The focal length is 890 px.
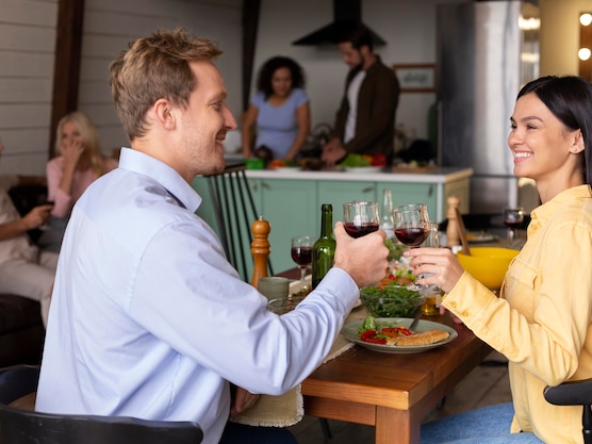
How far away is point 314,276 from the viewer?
247 cm

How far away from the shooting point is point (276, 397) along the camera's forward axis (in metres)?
1.96

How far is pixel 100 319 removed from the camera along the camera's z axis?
1.62m

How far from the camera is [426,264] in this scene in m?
1.88

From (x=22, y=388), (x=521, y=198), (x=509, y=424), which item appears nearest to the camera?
(x=22, y=388)

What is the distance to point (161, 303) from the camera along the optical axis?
1525mm

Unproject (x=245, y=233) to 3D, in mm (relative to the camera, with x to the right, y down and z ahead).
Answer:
(-366, 85, 6416)

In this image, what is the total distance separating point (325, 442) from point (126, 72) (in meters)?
2.23

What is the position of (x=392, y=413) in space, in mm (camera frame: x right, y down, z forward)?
(197, 392, 1817)

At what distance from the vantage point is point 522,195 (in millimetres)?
6966

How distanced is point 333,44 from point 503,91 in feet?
9.48

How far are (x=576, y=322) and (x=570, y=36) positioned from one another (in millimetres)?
9286

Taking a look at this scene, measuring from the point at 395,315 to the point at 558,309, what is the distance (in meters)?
0.60

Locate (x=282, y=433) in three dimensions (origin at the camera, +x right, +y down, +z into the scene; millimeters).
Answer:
(-32, 512, 2146)

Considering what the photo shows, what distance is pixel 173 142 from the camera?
1.75 m

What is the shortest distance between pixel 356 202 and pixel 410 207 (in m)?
0.14

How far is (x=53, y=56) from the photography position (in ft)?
20.6

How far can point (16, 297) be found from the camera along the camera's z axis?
4.54m

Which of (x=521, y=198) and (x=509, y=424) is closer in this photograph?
(x=509, y=424)

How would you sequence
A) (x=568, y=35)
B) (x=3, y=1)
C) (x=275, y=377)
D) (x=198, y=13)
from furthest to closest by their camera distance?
(x=568, y=35)
(x=198, y=13)
(x=3, y=1)
(x=275, y=377)

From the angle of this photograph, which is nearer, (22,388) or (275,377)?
(275,377)

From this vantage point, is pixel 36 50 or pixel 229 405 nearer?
pixel 229 405

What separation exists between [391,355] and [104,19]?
549 centimetres
